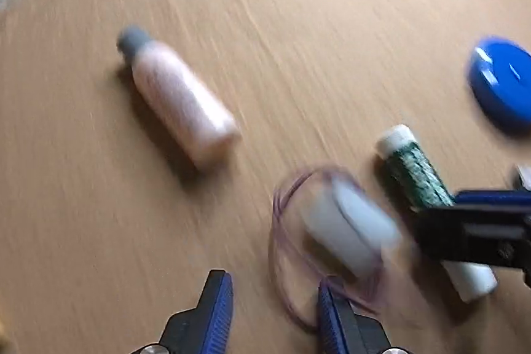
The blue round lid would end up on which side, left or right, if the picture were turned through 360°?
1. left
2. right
2.
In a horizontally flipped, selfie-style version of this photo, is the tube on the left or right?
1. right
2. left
2.
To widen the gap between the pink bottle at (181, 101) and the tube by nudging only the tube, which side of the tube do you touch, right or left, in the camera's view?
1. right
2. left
2.
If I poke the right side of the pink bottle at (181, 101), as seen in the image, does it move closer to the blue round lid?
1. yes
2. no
2.
